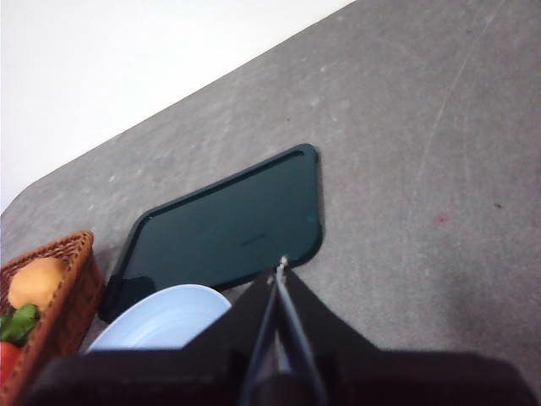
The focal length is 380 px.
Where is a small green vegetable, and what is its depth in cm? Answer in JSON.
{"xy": [18, 323], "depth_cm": 40.0}
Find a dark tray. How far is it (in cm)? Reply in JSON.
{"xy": [216, 236], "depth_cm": 40.1}
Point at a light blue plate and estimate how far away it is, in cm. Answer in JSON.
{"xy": [173, 315], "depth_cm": 34.9}
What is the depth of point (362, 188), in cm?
34.6
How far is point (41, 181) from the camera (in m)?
0.95
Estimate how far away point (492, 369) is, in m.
0.06
